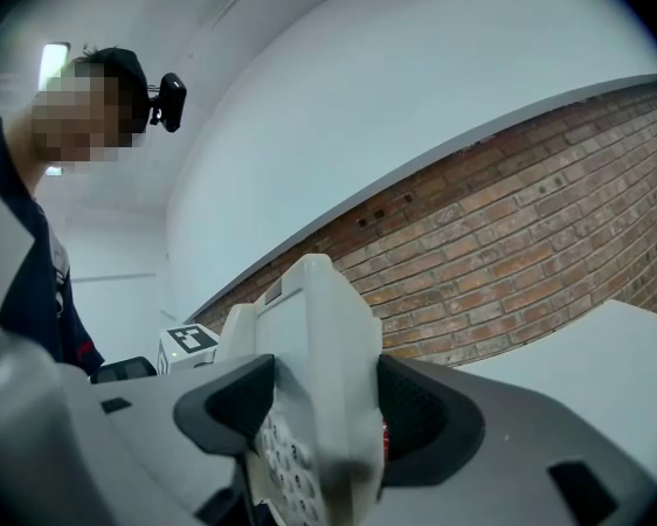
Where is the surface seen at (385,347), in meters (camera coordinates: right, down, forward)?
(0.227, 0.336, 0.642)

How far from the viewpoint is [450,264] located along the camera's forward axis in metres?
0.525

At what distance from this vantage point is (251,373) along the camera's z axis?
0.065 metres

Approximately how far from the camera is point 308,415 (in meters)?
0.063

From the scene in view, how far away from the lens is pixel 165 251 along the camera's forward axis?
6.552 feet

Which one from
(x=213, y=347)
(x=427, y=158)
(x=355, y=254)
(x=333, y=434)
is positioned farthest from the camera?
(x=355, y=254)

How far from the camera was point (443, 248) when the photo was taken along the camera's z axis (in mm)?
538

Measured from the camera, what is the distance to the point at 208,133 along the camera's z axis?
4.138ft

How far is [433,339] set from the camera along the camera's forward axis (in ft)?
1.795

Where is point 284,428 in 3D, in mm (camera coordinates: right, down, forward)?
(-25, 95, 77)

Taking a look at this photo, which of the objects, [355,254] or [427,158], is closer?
[427,158]

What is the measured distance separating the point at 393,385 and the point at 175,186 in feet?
9.632

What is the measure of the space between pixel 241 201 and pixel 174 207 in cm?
180.1

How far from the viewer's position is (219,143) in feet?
3.626

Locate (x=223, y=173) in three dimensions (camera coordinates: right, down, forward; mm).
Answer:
(-706, -616, 1033)

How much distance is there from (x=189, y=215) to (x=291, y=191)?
140.0 cm

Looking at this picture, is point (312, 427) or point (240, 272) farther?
point (240, 272)

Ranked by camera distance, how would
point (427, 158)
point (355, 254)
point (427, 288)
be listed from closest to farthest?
1. point (427, 158)
2. point (427, 288)
3. point (355, 254)

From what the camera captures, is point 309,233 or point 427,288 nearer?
point 427,288

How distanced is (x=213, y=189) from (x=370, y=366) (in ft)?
4.841

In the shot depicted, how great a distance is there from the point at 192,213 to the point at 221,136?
74.2cm

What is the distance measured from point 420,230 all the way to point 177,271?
95.66 inches

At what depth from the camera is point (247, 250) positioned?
876 mm
